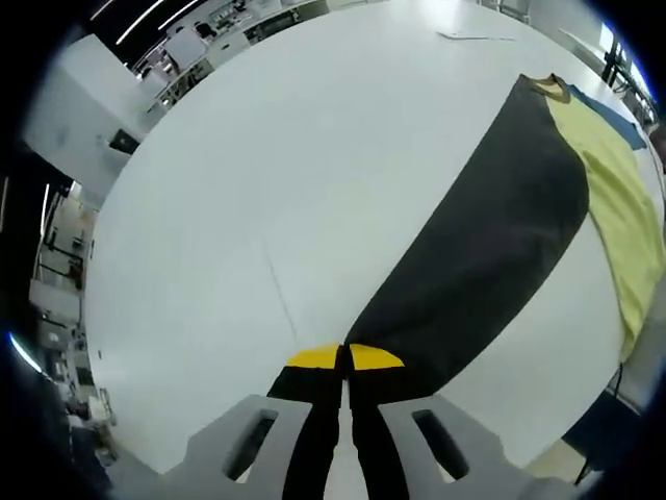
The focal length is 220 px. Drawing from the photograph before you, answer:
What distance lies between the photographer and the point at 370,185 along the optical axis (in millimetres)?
185

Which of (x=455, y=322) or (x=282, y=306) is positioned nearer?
(x=455, y=322)

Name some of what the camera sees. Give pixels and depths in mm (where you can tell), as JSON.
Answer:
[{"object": "white round table", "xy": [260, 156], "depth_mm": 238}, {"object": "thin pale strip", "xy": [469, 38]}]

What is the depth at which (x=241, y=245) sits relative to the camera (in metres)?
0.205

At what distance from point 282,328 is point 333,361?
9.6 centimetres

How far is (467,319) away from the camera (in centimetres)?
13.1

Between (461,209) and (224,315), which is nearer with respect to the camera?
(461,209)

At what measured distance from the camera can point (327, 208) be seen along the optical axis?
0.190 metres

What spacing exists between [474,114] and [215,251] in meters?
0.327

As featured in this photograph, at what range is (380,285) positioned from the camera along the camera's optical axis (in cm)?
15.9

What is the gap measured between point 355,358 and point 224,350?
0.160 metres

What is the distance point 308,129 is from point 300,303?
0.634 ft

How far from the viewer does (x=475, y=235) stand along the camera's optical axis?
14.4 centimetres

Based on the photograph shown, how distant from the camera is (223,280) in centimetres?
19.9

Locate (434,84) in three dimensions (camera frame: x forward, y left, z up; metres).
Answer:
(0.208, -0.117, 0.211)

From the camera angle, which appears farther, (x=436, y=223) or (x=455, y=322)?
(x=436, y=223)

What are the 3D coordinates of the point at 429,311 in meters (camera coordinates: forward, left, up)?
(0.138, -0.058, -0.043)

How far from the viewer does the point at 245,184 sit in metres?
0.230
